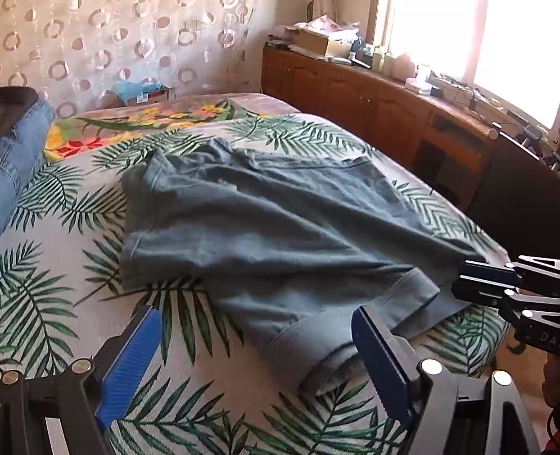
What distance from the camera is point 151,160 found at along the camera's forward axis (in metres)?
0.28

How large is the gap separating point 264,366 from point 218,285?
0.07 meters

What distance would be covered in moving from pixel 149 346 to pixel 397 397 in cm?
9.0

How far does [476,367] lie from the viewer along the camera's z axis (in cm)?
16.2

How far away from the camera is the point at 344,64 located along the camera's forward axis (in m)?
1.50

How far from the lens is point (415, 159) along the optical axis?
50.87 inches

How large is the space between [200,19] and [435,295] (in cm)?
214.3

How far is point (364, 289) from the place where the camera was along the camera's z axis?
0.20 metres

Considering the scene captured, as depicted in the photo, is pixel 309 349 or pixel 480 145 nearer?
pixel 309 349

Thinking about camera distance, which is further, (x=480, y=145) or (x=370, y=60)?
(x=370, y=60)

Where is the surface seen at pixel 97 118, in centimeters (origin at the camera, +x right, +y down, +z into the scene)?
(-82.7, -51.9, 101.8)

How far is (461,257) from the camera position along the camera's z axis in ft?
0.72

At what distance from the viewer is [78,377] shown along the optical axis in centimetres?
5.6

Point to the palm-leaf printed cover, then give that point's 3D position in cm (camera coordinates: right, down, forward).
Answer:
(37, 296), at (-19.2, 5.3, 15.4)

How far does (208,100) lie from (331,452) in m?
1.49

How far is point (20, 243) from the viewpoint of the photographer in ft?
0.61

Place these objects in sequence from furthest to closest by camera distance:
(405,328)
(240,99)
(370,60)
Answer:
(370,60)
(240,99)
(405,328)

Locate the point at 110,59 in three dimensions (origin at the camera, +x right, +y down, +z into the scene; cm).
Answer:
(-111.5, -116.4, 137.5)
